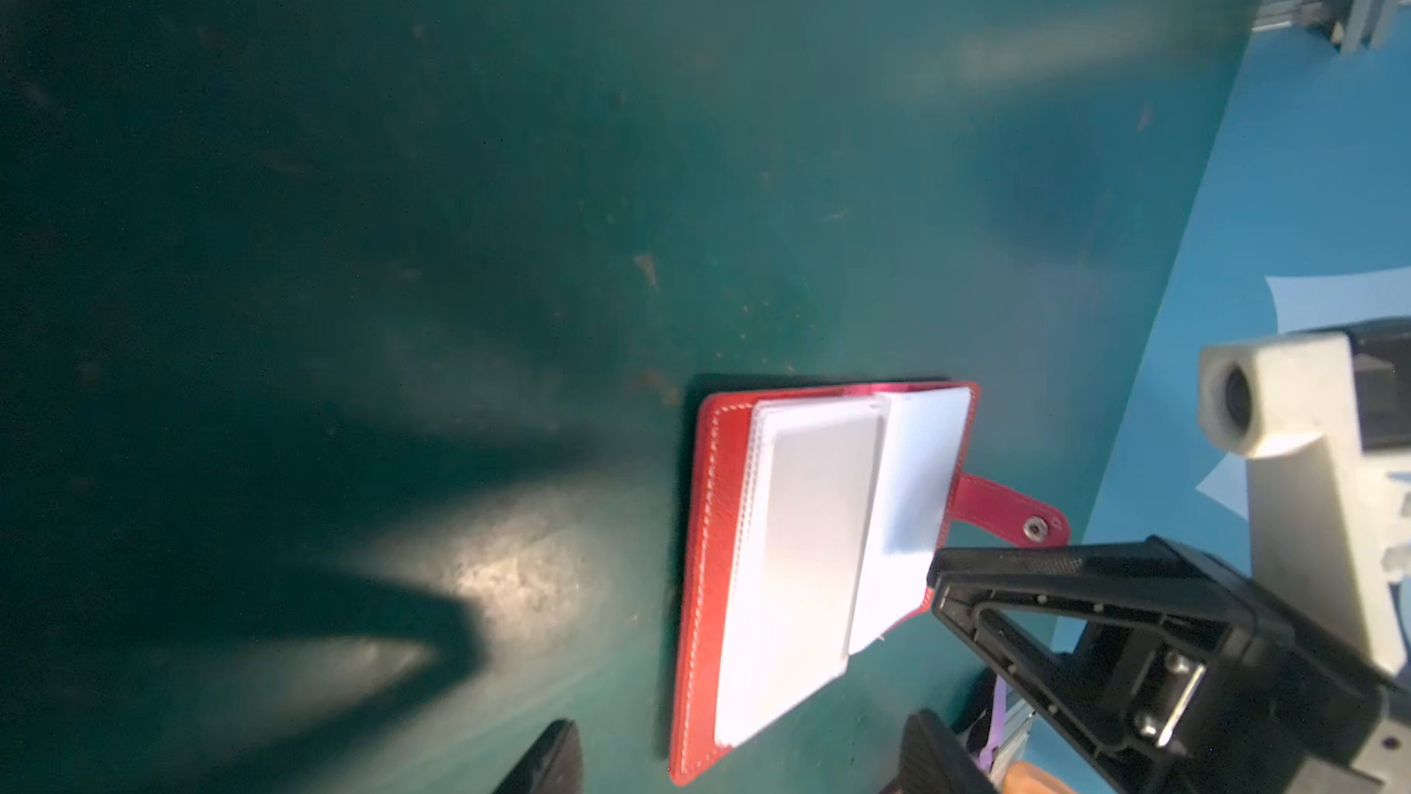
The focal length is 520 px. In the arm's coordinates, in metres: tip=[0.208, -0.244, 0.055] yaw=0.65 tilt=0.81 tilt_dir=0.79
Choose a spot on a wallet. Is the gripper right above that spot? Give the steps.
Wallet: at (831, 491)
Where the gripper would land: (616, 606)
Error right in the image ≈ 0.072 m
Error up in the image ≈ 0.003 m
Image right, in the arm's axes = (cos(yaw), sin(yaw)) = (cos(0.65), sin(0.65)) = (0.796, 0.605)
Image up, in the arm's axes = (-sin(yaw), cos(yaw)) = (-0.605, 0.796)
Move = error right · image right + error up · image up = 0.072 · (0.796, 0.605) + 0.003 · (-0.605, 0.796) = (0.055, 0.046) m
New position = tip + move = (0.208, -0.244) + (0.055, 0.046) = (0.263, -0.198) m
Distance to move = √(0.055² + 0.046²) = 0.072 m
Lined up (within 0.02 m)? 0.072 ≥ 0.02, so no
